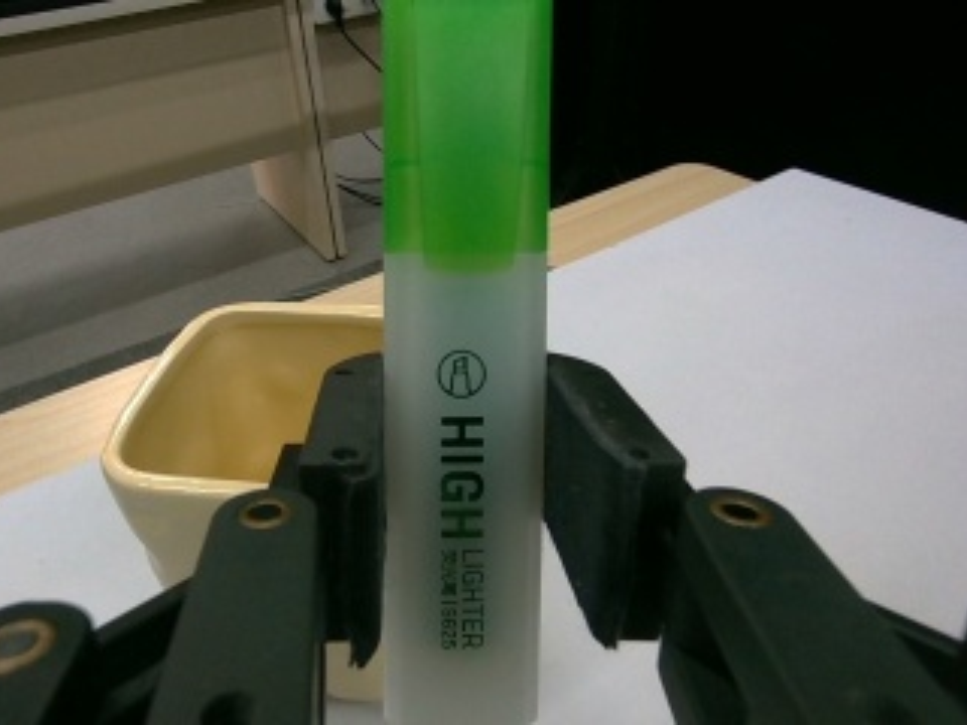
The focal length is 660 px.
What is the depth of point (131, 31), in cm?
136.5
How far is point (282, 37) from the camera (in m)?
1.54
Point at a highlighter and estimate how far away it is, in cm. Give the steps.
Location: (463, 46)
Edges: (385, 362), (542, 362)
Apparent span = 542 − 385 = 157 px
True span ≈ 2.1 cm
Depth = focal length × true span / apparent span = 660 × 2.1 / 157 = 8.8 cm
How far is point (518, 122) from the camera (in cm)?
8.3
